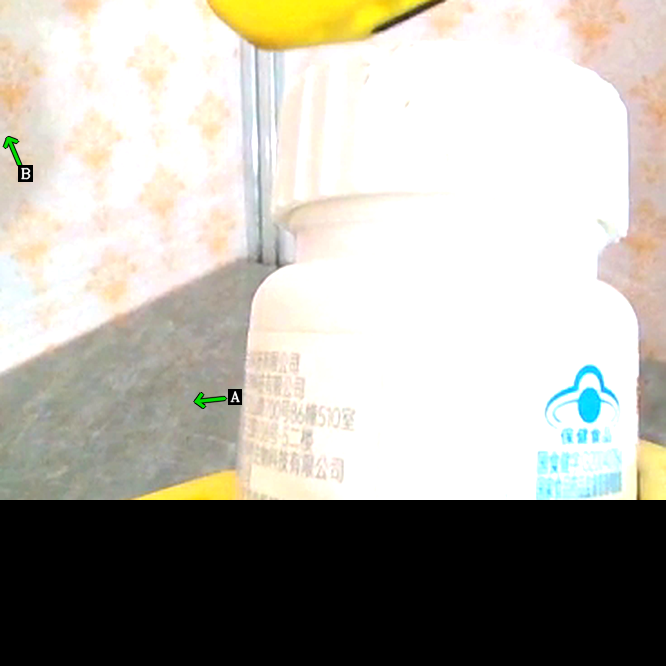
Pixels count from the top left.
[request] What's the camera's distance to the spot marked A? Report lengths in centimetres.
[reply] roughly 54.7 centimetres
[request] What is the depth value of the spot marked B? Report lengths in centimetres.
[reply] roughly 56.2 centimetres
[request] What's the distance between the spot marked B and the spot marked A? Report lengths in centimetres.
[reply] roughly 24.2 centimetres
